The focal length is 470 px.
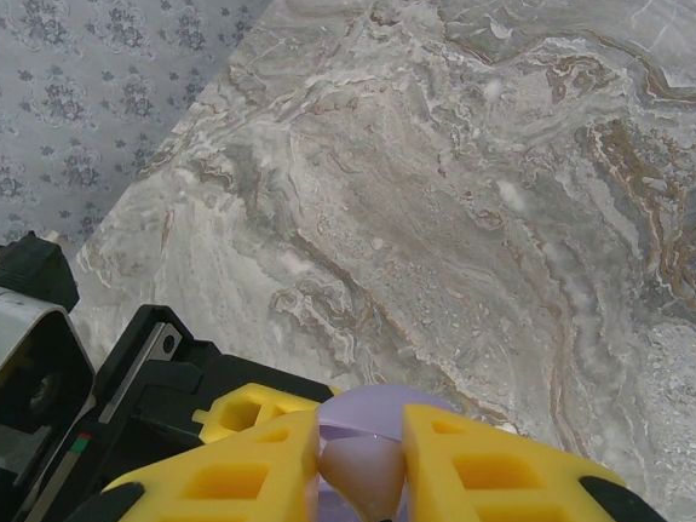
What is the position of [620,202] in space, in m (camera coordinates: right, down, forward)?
(0.193, -0.041, 0.328)

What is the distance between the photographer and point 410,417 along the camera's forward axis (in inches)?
3.33

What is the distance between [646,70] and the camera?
358mm

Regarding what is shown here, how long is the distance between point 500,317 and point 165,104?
21.18 inches

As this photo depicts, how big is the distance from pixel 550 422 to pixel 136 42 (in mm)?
614

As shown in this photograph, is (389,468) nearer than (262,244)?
Yes

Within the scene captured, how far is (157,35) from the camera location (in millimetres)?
599

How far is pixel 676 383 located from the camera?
27.5 centimetres

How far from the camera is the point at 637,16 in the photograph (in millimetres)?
380

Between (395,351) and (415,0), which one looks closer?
(395,351)

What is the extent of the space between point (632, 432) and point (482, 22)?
0.379m

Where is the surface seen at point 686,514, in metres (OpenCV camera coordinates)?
(0.181, 0.136, 0.251)

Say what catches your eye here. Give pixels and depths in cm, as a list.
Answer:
- lavender earbud (366, 474): 9.2 cm

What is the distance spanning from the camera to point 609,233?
1.063 ft

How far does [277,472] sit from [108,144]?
0.651 meters

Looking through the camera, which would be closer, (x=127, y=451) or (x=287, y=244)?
(x=127, y=451)

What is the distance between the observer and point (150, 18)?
1.914 ft

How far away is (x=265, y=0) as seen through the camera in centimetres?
68.1
